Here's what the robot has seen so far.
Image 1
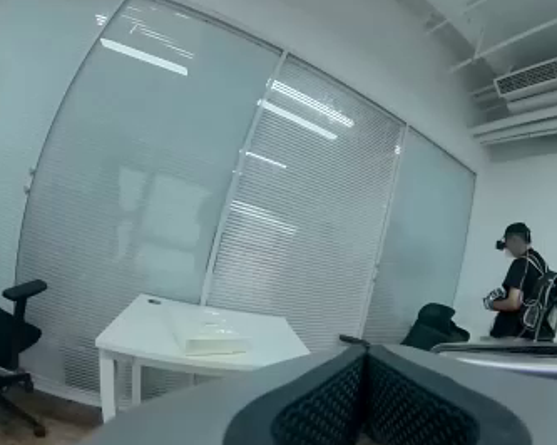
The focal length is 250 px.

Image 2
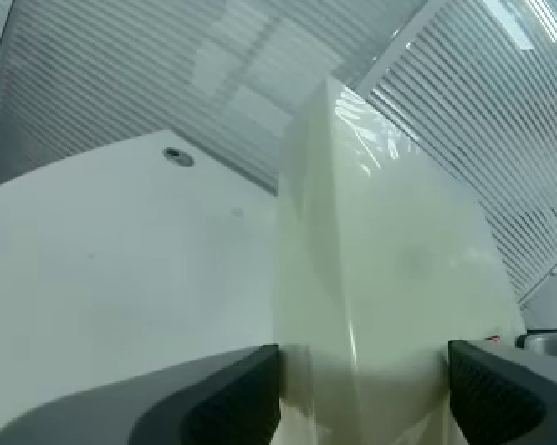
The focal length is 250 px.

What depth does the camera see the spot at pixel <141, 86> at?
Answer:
0.58 meters
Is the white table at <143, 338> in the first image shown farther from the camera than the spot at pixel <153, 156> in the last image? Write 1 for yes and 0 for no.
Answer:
1
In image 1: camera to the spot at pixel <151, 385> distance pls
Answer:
1.33 meters
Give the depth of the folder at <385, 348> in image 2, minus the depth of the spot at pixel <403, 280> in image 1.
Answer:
-1.72 meters
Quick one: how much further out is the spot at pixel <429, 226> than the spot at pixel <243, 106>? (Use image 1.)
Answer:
0.39 meters
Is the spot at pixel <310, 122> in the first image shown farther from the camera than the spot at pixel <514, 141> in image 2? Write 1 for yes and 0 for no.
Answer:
1
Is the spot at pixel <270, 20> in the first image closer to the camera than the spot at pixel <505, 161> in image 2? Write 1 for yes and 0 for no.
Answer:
0
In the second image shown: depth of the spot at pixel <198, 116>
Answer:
0.60 meters
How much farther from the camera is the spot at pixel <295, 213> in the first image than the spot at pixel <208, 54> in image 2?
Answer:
1.04 meters
